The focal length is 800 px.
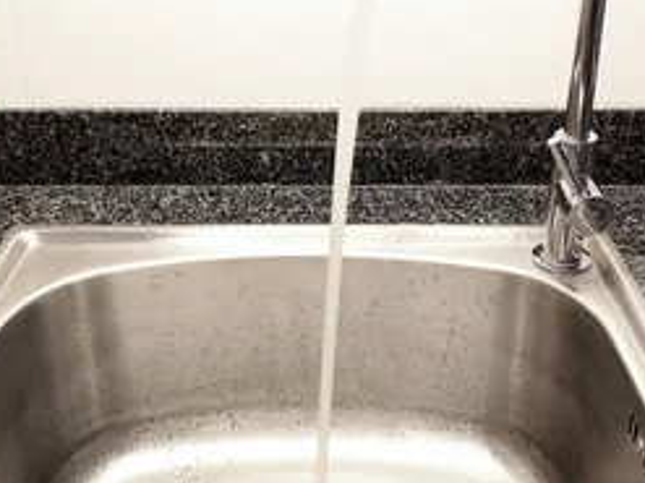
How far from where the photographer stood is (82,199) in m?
0.94

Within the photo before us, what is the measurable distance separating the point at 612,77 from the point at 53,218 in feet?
2.13

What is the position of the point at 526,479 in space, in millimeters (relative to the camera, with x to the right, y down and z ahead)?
(206, 242, 826)

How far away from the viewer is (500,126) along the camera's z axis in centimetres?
93

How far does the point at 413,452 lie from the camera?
867mm

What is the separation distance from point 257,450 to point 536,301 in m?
0.33

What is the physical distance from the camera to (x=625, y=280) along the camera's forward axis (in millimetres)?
768

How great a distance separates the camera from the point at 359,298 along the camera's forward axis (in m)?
0.85

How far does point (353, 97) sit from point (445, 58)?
0.34 metres

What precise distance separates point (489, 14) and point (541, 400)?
1.35ft

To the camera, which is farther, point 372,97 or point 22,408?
point 372,97

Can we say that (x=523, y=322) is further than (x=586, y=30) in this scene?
Yes

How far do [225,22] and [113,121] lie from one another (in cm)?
18

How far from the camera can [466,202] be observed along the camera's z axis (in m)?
0.93

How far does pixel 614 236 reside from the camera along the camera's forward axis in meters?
0.87

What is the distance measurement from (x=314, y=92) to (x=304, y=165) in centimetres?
9

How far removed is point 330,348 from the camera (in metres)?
0.68

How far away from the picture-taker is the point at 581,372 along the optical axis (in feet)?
2.52

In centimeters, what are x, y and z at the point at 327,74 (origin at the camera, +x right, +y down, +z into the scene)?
(0, -19, 90)

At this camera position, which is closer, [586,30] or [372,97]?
[586,30]

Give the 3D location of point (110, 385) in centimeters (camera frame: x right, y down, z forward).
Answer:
(-23, 15, 84)
